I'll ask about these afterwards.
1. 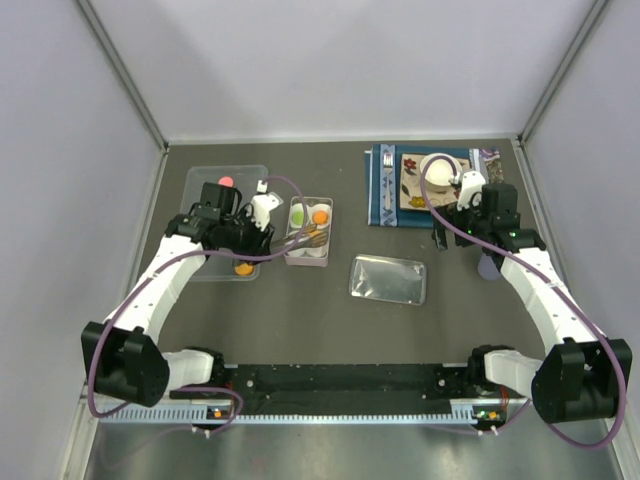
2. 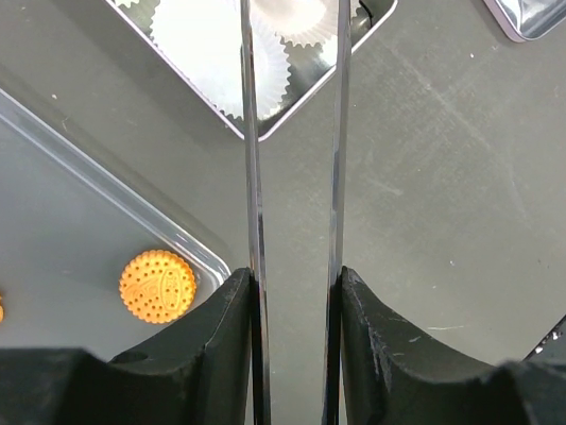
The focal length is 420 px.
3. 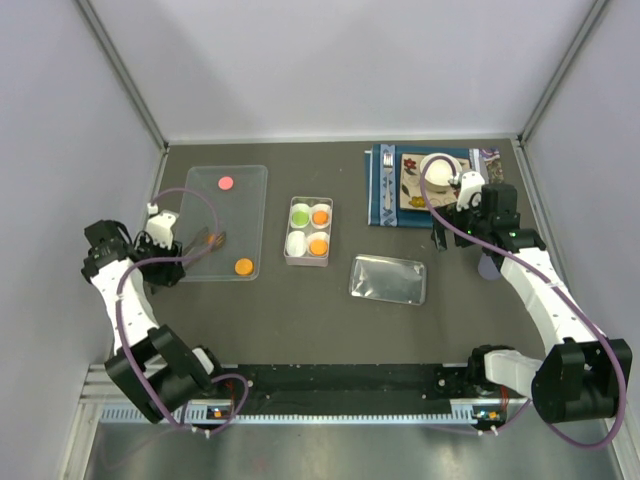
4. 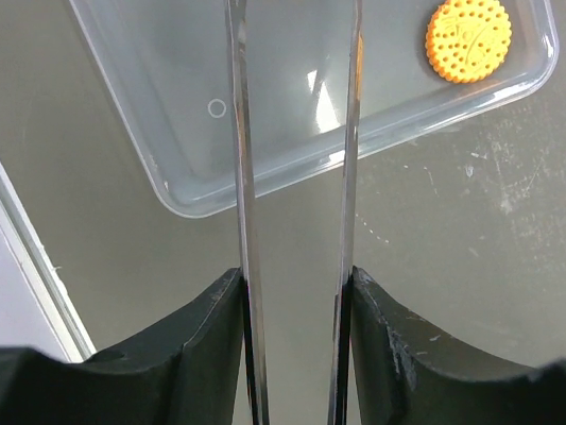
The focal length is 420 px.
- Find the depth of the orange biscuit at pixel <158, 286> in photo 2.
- About 0.269 m.
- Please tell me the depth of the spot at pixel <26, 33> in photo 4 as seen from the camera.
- It's about 0.251 m away.
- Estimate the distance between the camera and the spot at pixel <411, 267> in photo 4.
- Roughly 0.269 m from the viewpoint.
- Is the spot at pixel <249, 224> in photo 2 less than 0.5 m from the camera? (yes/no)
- yes
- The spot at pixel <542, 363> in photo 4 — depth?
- 0.278 m, roughly.
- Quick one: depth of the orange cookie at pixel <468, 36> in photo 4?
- Somewhere near 0.232 m.
